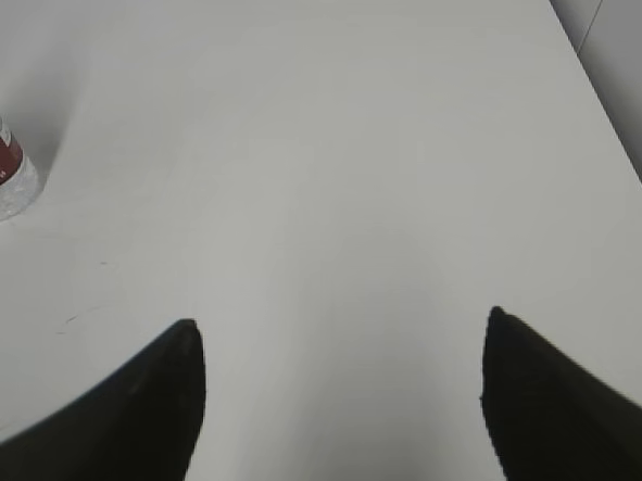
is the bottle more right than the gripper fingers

No

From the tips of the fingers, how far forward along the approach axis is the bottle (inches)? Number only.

11.3

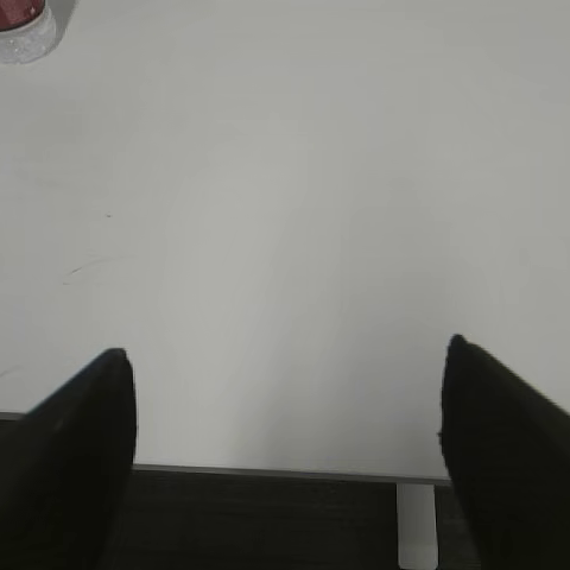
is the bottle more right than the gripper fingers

No

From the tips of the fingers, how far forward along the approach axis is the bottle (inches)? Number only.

15.3

